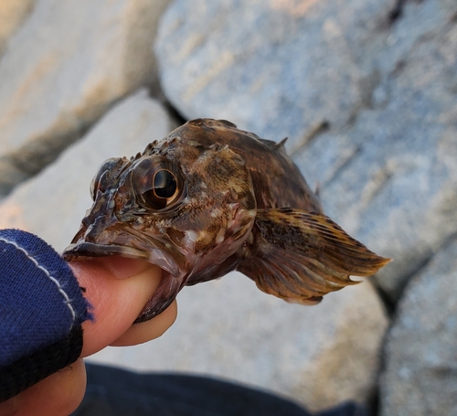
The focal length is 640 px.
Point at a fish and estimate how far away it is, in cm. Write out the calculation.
Position in the image: (219, 218)
Opposite edges: (90, 190), (389, 259)
Span in the image = sqrt((389 - 90)**2 + (259 - 190)**2) = 307 px
Physical span ~ 8.2 cm
Distance from the camera = focal length * physical span / span in the image = 640 * 8.2 / 307 = 17.1 cm
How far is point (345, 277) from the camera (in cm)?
17.5
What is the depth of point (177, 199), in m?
0.16
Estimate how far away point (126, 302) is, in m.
0.15
